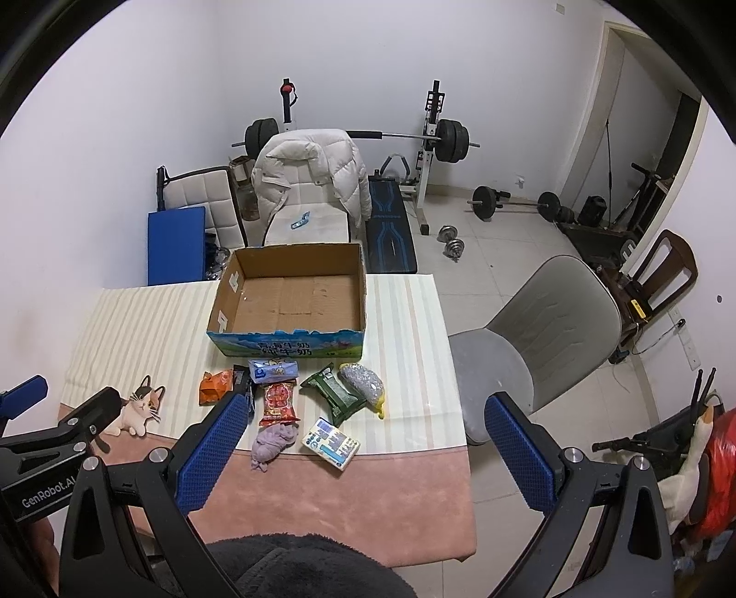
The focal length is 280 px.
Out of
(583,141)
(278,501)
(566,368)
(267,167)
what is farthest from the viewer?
(583,141)

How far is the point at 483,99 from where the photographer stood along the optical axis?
1.481 m

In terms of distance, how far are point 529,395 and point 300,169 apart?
1363 mm

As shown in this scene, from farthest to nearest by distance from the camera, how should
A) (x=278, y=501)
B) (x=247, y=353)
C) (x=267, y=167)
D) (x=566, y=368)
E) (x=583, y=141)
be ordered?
(x=583, y=141) > (x=267, y=167) > (x=566, y=368) > (x=247, y=353) > (x=278, y=501)

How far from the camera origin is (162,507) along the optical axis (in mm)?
47

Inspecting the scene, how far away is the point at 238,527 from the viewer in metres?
0.386

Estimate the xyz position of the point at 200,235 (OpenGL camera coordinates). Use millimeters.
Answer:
(-689, 302, -991)

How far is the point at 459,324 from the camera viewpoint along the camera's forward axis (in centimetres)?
147.1

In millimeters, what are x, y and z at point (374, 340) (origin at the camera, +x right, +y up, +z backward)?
(12, -69, -639)

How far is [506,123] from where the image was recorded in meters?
1.609

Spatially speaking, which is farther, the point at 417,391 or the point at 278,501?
the point at 417,391

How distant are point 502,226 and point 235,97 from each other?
2.193 metres

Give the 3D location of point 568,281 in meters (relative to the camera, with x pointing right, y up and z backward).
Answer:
(0.569, 0.080, -0.669)

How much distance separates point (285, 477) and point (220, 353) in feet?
1.029

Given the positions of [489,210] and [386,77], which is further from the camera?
[489,210]

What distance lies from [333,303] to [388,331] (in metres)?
0.146

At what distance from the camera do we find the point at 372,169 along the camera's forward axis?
1.927m

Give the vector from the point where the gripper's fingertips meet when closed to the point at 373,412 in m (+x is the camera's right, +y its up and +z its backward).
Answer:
(0.008, -0.169, -0.417)

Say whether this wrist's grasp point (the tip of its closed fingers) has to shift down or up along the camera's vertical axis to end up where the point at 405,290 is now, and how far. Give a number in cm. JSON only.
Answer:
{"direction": "up", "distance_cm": 8.4}

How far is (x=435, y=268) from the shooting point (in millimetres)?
1688

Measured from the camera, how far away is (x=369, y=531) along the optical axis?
41.2 cm

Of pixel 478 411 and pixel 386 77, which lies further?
pixel 386 77

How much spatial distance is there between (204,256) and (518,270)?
183.5 cm

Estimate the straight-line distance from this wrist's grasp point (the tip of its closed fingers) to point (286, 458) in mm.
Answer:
461

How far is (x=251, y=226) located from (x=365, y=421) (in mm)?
1713

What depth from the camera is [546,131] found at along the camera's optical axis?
5.254 ft

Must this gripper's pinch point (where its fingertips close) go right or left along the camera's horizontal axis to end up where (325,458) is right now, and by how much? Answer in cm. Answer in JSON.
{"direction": "left", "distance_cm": 8.2}
